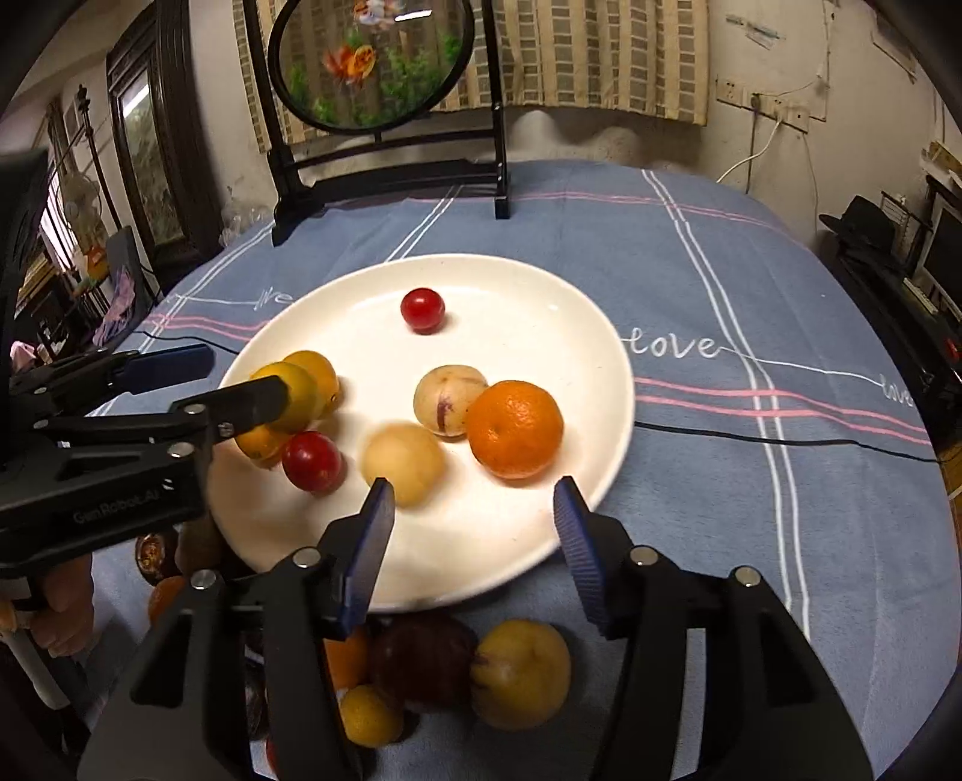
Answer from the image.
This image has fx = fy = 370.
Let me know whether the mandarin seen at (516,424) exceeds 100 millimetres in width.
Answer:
No
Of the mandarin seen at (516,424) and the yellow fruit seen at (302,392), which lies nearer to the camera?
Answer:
mandarin
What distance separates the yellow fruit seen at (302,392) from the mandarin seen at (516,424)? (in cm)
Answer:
11.0
